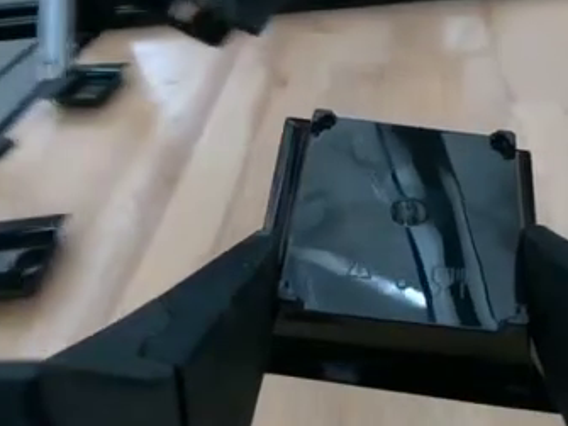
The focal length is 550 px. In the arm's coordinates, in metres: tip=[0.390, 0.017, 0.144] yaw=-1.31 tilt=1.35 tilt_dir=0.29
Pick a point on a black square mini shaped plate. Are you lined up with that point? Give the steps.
Black square mini shaped plate: at (400, 224)
Where the gripper would land if lowered straight down: (392, 250)
Gap right in the picture ~ 0.003 m
Gap up in the picture ~ 0.003 m
Picture right, in the arm's axes = (cos(yaw), sin(yaw)) = (cos(-1.31), sin(-1.31)) = (0.258, -0.966)
Picture up, in the arm's axes = (-sin(yaw), cos(yaw)) = (0.966, 0.258)
Move = gap right * picture right + gap up * picture up = 0.003 * (0.258, -0.966) + 0.003 * (0.966, 0.258) = (0.004, -0.002) m
New position = tip + move = (0.390, 0.017) + (0.004, -0.002) = (0.394, 0.015) m
Length of the move = sqrt(0.004**2 + (-0.002)**2) = 0.004 m
Lined up (within 0.02 m)? 0.004 < 0.02, so yes
